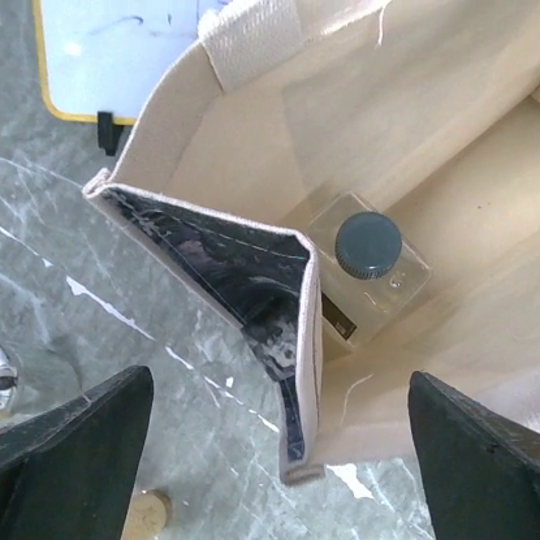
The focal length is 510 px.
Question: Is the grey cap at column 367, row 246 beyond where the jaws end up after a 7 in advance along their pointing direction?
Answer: no

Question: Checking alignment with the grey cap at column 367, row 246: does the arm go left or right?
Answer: Right, that's it.

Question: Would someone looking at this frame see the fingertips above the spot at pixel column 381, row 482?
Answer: Yes.

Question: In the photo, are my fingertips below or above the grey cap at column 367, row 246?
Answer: The fingertips appear below the grey cap at column 367, row 246 in the photo.

